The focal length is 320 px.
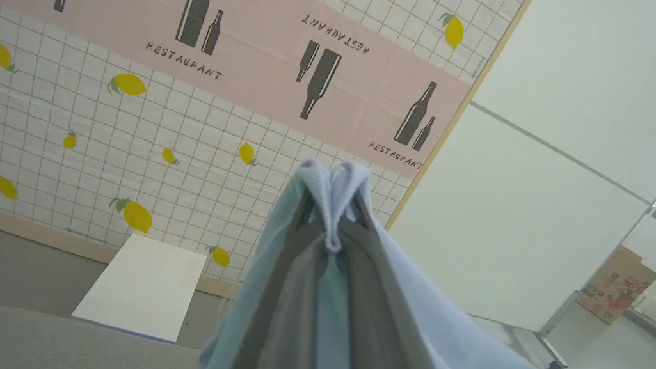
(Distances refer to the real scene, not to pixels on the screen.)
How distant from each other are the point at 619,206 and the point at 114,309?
6.199 ft

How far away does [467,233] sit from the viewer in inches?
50.95

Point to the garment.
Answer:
(327,181)

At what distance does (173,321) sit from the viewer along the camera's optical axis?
0.728 m

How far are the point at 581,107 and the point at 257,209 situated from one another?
1.195 meters

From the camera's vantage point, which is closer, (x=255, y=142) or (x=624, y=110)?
(x=255, y=142)

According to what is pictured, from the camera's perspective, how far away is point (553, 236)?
138.0 cm

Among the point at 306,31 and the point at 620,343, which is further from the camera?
the point at 620,343

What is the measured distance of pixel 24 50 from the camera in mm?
627

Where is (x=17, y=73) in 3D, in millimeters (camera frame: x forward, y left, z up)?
(647, 709, 250)

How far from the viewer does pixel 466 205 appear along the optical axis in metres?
1.230

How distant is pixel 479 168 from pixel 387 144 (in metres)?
0.499

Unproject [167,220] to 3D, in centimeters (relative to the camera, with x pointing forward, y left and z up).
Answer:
(87.5, 45.3, -10.2)

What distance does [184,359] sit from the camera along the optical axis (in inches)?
17.99

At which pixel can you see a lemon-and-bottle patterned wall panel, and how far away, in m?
(167,101), 0.726 m

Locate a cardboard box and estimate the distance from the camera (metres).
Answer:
[615, 283], 2.401 metres

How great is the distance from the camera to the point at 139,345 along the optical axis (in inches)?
17.43

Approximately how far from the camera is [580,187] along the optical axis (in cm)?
127.8

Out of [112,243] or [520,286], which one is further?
[520,286]

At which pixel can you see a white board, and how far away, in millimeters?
(141,286), 762 millimeters

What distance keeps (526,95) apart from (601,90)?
30.9 cm
